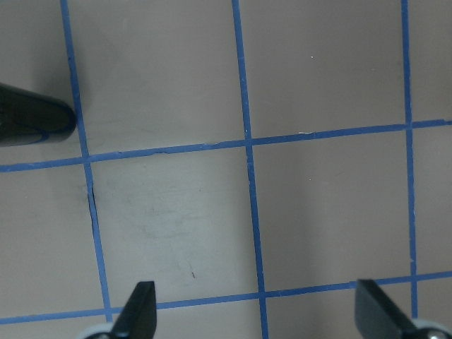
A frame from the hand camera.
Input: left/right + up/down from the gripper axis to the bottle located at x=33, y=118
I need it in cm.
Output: left: 24 / up: 9
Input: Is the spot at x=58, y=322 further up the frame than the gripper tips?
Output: no
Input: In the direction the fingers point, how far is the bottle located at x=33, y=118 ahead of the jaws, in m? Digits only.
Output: 0.23
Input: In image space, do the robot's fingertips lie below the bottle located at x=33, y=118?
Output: yes
